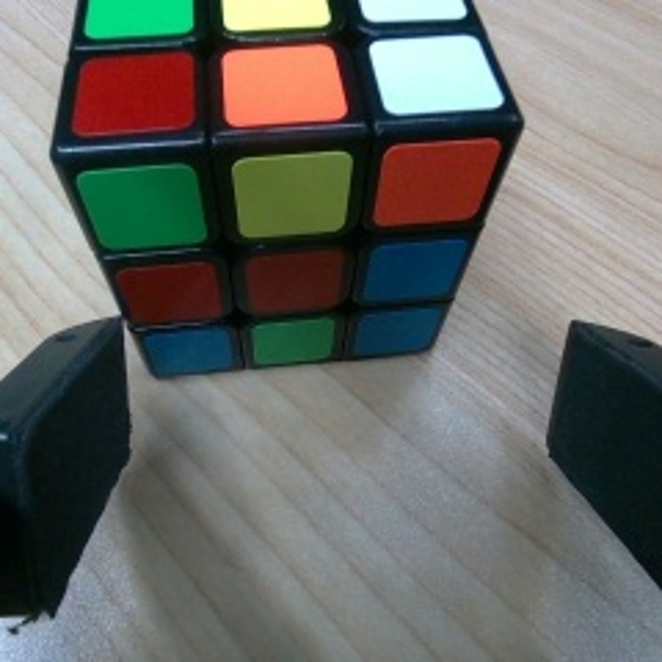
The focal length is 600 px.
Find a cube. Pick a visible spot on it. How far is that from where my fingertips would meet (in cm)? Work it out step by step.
Where the fingertips would meet: at (327, 365), depth ≈ 11.2 cm
Cube: at (282, 177), depth ≈ 6.6 cm
Ahead = object depth − fingertip depth = 6.6 − 11.2 = -4.6 cm
Right of the fingertips ≈ -0.9 cm
Down from the fingertips ≈ -2.3 cm
Straight-line distance = √(ahead² + right² + down²) = √((-4.6)² + (-0.9)² + (-2.3)²) = 5.2 cm
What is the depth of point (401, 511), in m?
0.102
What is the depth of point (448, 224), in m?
0.075
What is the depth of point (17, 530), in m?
0.061
